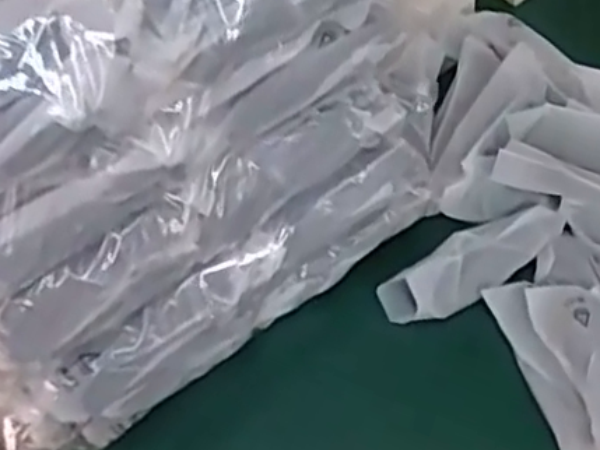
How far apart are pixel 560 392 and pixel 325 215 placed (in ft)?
0.625

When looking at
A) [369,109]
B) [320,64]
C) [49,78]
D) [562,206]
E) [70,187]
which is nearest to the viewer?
[49,78]

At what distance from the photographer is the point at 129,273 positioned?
46.7 cm

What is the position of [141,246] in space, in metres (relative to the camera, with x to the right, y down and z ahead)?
(-0.079, 0.012, 0.464)

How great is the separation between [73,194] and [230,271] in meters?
0.117

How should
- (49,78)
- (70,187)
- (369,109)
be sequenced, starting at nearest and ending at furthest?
(49,78)
(70,187)
(369,109)

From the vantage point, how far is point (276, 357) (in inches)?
24.92

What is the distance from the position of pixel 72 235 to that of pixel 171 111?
75mm

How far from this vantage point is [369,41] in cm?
47.1

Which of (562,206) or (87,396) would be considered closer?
(87,396)

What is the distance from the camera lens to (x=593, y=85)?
0.645 meters

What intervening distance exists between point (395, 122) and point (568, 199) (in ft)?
0.512

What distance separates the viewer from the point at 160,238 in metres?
0.468

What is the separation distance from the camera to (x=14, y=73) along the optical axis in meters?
0.362

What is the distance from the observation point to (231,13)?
389 mm

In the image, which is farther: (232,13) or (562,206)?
(562,206)

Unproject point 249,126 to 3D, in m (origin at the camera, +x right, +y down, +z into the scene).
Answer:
(-0.024, -0.051, 0.458)

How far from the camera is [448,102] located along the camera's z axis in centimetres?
65.9

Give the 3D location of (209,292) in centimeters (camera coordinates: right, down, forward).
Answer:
(-5.1, 3.9, 50.8)

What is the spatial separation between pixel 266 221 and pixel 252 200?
27 mm

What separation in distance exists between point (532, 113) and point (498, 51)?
71mm

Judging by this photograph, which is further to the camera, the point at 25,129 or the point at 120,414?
the point at 120,414

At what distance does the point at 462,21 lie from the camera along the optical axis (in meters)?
0.690
